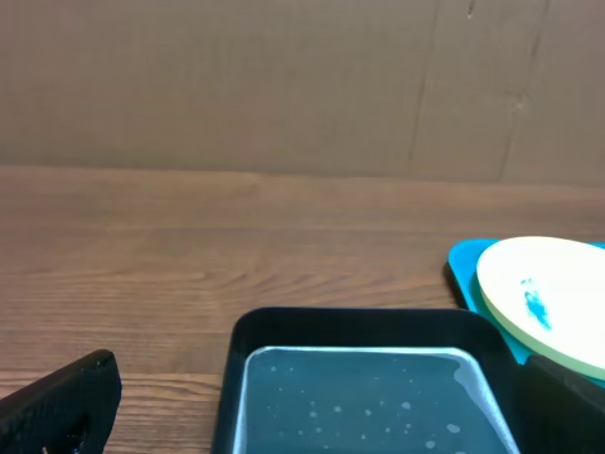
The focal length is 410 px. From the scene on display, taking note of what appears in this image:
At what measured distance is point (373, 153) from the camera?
60.8 centimetres

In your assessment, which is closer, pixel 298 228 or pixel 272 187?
pixel 298 228

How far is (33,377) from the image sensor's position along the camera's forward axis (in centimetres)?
29.0

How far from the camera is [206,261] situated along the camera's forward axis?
1.369ft

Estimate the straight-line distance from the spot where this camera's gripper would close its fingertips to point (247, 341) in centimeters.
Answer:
20.7

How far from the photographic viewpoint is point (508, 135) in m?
0.590

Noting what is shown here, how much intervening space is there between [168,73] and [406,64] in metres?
0.324

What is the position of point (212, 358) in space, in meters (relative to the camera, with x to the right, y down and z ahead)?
(-0.067, 0.098, 0.308)

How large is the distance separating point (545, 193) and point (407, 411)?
18.26 inches

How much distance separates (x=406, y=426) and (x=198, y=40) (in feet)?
1.677

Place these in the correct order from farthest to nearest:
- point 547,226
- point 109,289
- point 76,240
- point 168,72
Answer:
point 168,72
point 547,226
point 76,240
point 109,289

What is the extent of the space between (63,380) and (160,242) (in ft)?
1.251

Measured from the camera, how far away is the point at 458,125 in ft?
1.918

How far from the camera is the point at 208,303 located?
1.187 ft

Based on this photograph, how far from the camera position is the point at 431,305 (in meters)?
0.364

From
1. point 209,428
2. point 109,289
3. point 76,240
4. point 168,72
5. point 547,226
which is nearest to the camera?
point 209,428

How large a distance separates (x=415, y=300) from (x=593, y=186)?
0.448m

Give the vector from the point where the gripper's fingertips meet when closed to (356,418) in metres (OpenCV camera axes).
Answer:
(0.031, 0.087, 0.161)

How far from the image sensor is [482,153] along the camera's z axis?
60.3 centimetres

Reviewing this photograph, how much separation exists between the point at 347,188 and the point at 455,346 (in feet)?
1.039

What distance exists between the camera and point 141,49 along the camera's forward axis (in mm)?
550

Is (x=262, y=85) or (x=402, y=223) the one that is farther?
(x=262, y=85)

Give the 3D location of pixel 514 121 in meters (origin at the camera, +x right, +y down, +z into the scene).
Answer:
(0.308, -0.153, 0.579)

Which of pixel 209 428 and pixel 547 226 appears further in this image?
pixel 547 226

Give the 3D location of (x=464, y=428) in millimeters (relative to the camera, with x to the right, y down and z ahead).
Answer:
(102, 126, 251)

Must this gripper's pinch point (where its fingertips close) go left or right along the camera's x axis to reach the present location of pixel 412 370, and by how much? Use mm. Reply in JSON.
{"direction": "right", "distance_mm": 76}

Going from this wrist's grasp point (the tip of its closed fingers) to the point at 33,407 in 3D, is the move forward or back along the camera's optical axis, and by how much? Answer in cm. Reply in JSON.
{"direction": "back", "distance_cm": 2.6}
